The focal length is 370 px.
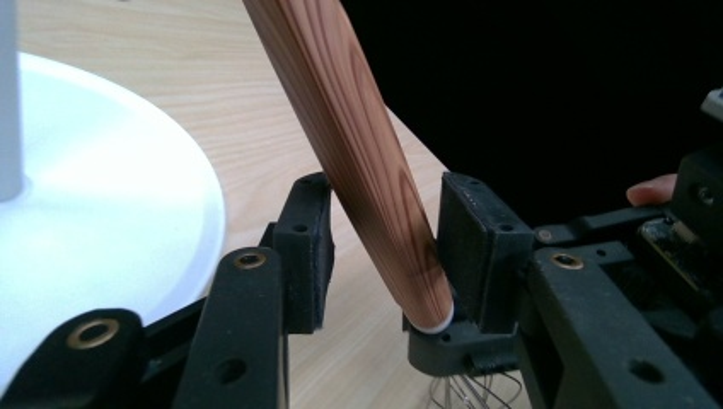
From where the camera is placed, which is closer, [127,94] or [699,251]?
[699,251]

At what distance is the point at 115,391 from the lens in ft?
0.162

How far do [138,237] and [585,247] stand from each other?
0.207 meters

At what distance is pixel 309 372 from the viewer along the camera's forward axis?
8.07 inches

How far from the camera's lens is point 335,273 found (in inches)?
10.24

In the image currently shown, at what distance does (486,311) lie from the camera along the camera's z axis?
0.255ft

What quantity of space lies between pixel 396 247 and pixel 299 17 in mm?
56

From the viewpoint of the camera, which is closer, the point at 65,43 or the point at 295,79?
the point at 295,79

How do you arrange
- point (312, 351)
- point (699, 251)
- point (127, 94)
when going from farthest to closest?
point (127, 94), point (312, 351), point (699, 251)

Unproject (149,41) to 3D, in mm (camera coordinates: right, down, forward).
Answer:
(-179, -138, 311)

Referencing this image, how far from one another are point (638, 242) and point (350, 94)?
0.130 m

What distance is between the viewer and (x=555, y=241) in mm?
147

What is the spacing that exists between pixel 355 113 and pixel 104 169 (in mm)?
188

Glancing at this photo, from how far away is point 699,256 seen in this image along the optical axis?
0.123 m

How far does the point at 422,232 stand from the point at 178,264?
14.9 cm

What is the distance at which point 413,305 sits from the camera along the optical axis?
0.100 metres

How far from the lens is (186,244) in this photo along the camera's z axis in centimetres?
20.1

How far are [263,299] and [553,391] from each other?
0.051 metres

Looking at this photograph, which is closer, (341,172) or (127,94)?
(341,172)

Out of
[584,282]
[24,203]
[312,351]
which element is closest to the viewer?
[584,282]

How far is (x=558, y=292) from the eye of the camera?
0.062 m

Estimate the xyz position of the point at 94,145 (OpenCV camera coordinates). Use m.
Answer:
(-0.151, -0.033, 0.208)

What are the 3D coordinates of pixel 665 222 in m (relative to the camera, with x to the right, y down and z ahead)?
(0.115, 0.007, 0.137)
